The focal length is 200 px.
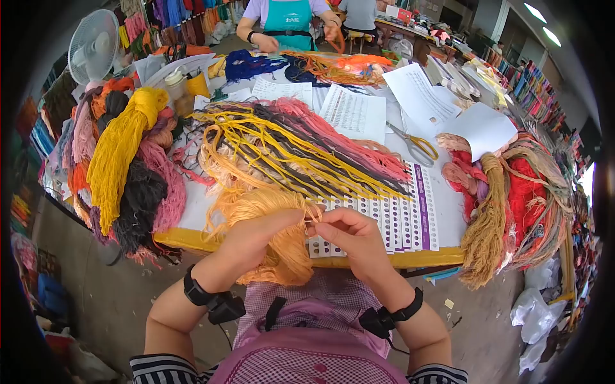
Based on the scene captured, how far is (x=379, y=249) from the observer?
247mm

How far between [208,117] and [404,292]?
649 millimetres

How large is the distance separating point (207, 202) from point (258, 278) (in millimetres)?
240

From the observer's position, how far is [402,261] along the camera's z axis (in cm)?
36.1

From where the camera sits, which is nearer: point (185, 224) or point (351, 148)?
point (185, 224)

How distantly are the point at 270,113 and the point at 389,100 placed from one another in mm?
445

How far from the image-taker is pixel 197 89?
20.80 inches

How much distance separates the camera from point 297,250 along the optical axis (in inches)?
11.01

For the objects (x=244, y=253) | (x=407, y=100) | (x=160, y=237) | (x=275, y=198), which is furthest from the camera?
(x=407, y=100)

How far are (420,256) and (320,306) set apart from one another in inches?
10.59

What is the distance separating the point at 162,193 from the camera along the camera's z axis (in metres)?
0.38

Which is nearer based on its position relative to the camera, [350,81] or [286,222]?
[286,222]

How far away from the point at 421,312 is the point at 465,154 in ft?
1.77

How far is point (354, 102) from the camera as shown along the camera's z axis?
606 millimetres

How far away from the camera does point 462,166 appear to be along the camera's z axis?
18.19 inches

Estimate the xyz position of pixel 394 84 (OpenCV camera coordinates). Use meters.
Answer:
(0.312, -0.388, 0.581)

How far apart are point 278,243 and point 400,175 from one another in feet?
1.15

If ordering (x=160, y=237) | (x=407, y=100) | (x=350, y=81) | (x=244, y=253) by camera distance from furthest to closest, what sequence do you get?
(x=350, y=81)
(x=407, y=100)
(x=160, y=237)
(x=244, y=253)

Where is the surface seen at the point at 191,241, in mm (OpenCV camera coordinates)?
(-251, 106, 363)

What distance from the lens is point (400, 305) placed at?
0.778 ft

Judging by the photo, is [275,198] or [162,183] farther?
[162,183]

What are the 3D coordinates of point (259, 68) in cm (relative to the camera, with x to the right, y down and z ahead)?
(-20.0, -51.5, 68.5)

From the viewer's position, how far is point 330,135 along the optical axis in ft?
1.64
